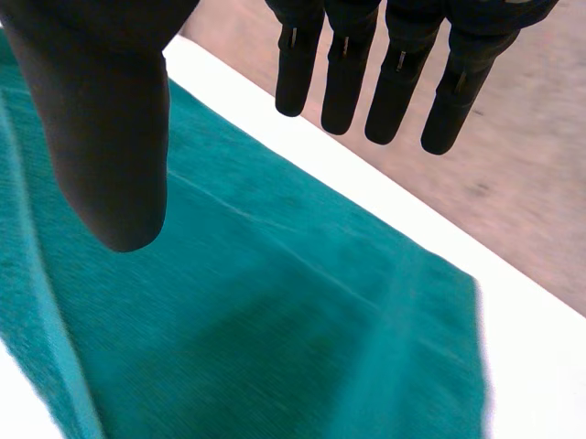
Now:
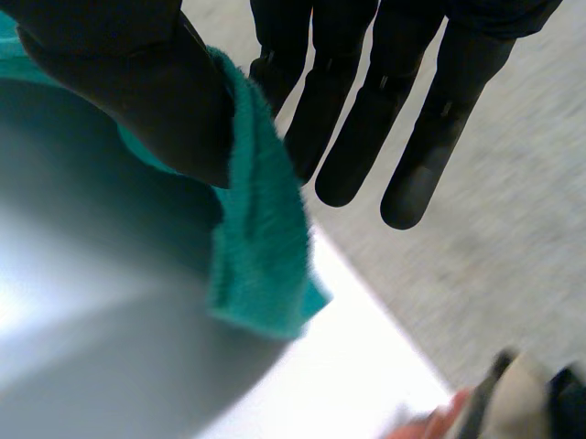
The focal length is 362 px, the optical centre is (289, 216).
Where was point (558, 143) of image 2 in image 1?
out of view
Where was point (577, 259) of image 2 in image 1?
out of view
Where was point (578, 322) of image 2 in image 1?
out of view
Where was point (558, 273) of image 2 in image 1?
out of view
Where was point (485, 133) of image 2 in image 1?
out of view
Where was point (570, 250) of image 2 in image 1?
out of view
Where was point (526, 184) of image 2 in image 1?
out of view
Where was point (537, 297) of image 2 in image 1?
out of view
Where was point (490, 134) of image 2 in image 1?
out of view
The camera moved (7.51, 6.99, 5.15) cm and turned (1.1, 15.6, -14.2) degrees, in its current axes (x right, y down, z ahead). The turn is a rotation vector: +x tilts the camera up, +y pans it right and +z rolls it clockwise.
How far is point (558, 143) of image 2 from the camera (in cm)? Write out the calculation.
Match in image 1: out of view, so can't triangulate
Estimated depth ≈ 42.3 cm
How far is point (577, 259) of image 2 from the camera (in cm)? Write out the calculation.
Match in image 1: out of view, so can't triangulate
Estimated depth ≈ 42.1 cm
